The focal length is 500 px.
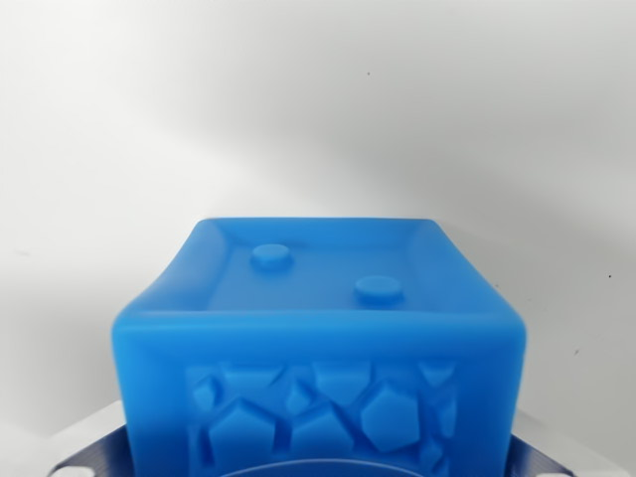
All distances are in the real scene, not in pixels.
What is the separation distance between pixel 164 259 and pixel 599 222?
0.327 ft

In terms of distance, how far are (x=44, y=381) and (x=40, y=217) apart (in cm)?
4.2

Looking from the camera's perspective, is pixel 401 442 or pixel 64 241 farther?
pixel 64 241

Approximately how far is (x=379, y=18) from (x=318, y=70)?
16 millimetres

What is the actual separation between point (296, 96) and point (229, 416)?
0.218 ft

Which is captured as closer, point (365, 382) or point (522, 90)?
point (365, 382)

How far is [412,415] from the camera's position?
7.1 cm

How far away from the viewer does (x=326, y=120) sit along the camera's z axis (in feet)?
0.355

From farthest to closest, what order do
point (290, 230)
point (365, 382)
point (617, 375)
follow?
point (617, 375)
point (290, 230)
point (365, 382)

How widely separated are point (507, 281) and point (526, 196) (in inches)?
0.81

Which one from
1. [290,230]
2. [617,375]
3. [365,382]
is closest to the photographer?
[365,382]

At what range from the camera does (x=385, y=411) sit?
0.232 feet

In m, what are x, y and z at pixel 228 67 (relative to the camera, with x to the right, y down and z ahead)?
(-0.020, -0.036, 0.105)

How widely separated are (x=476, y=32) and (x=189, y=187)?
69 mm

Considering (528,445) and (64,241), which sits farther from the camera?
(64,241)

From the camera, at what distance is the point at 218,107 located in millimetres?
108

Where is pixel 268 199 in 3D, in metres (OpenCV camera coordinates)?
(-0.013, -0.009, 0.113)

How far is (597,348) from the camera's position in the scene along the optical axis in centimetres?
12.3

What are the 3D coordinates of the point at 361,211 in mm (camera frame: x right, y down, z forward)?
(8, -7, 114)

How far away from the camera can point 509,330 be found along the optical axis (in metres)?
0.069

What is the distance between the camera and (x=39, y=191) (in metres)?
0.112

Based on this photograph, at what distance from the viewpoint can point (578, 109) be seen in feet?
0.353

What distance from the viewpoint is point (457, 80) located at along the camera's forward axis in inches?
4.17
